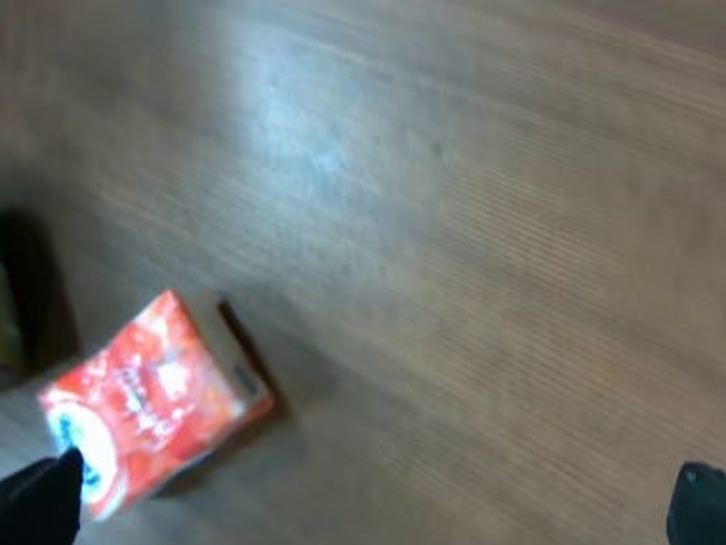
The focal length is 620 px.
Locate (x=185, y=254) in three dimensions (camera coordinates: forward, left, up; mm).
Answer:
(251, 72, 7)

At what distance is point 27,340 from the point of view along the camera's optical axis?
0.877 ft

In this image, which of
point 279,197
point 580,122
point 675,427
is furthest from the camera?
point 279,197

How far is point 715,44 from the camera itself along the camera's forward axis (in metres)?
0.205

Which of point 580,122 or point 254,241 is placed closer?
point 580,122

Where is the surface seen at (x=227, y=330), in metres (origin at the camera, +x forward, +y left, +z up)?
(0.228, 0.049, -0.021)

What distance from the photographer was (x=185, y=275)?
250 mm

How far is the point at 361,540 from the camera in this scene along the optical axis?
21.5 centimetres

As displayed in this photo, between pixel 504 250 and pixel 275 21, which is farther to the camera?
pixel 275 21

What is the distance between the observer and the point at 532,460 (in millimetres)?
203

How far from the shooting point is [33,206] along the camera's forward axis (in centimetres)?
27.7

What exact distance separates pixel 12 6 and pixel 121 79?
3.19 inches

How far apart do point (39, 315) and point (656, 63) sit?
26.4cm

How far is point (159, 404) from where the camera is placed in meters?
0.210

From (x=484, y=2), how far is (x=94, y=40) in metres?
0.176

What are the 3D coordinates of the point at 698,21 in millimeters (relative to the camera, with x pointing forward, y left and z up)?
(208, -115, 86)

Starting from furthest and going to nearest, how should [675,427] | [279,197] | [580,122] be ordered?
[279,197] > [580,122] > [675,427]

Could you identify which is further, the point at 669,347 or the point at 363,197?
the point at 363,197

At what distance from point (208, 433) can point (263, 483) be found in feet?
0.117

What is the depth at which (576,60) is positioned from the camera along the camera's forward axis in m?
0.218

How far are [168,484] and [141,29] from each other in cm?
19.5

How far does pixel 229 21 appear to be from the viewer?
262mm

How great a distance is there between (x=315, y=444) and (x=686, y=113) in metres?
0.173
